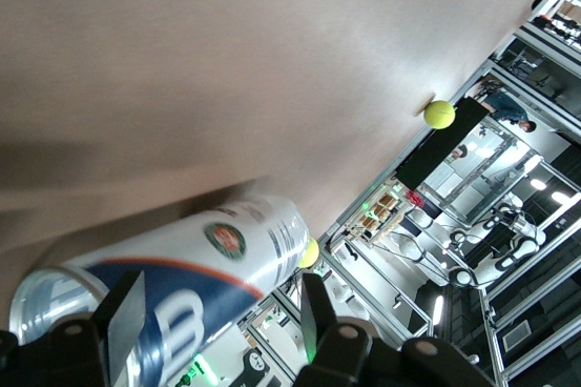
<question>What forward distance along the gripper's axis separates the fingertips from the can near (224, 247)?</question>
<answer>~6.1 centimetres</answer>
